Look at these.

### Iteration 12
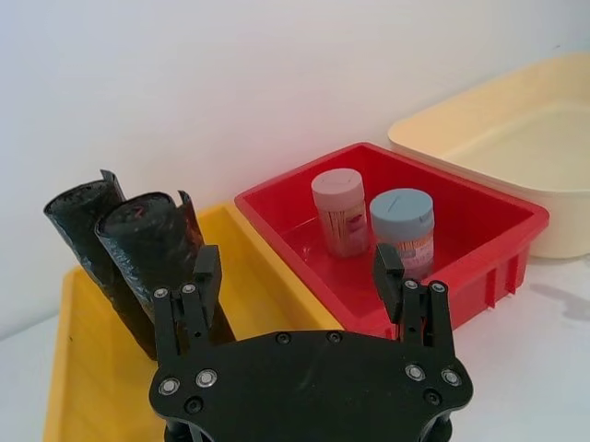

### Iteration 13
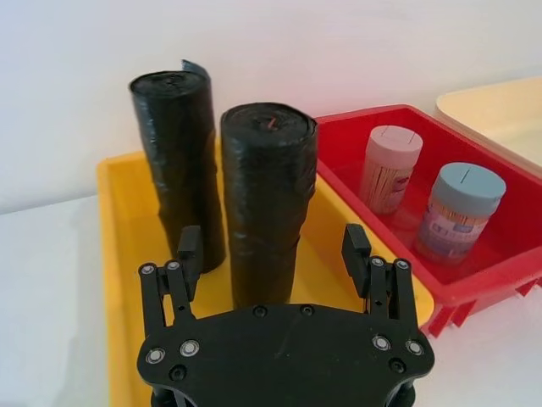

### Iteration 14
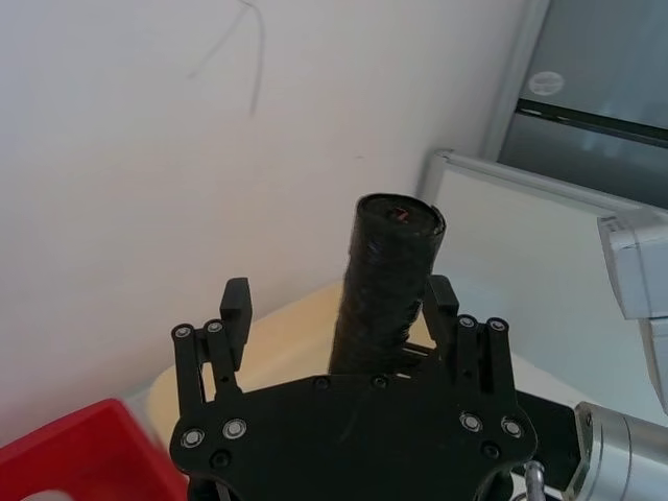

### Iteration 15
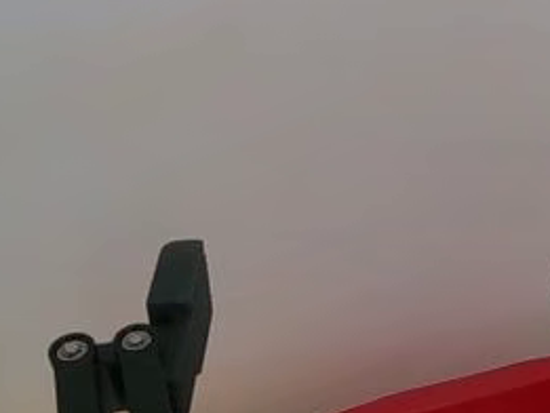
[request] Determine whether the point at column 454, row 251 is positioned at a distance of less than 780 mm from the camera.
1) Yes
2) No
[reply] 1
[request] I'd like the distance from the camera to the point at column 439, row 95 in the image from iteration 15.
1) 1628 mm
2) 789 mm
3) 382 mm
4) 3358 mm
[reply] 3
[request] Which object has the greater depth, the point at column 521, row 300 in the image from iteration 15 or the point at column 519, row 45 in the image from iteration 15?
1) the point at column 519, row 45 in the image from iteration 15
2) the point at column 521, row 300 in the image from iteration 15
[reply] 2
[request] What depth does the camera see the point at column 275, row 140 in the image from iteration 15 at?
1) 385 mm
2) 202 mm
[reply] 1
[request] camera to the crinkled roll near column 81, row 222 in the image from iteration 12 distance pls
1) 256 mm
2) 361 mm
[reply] 1
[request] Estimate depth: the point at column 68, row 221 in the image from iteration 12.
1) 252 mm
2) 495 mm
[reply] 1
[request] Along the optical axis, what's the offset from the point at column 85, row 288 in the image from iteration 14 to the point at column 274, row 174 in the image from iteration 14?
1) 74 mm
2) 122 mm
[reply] 2
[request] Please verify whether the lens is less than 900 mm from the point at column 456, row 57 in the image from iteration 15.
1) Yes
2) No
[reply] 1
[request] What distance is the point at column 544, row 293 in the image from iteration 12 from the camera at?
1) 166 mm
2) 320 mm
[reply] 2
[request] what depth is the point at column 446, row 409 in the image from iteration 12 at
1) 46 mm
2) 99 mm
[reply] 2
